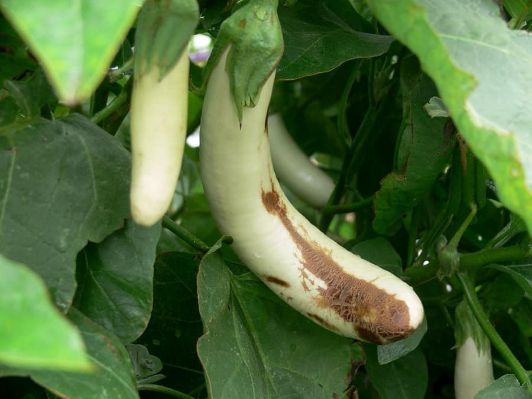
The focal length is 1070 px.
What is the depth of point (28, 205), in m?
0.547
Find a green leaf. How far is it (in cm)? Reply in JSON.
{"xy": [413, 151], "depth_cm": 70.1}
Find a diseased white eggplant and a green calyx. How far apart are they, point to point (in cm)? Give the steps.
Diseased white eggplant: pixel (289, 231), depth ~ 60.5 cm
Green calyx: pixel (469, 328), depth ~ 75.6 cm
Difference across the image ~ 14.9 cm
Depth difference = 75.6 - 60.5 = 15.1 cm
Total distance = sqrt(difference across the image**2 + depth difference**2) = sqrt(14.9**2 + 15.1**2) = 21.2 cm
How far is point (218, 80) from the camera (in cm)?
55.2
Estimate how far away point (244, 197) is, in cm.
58.3
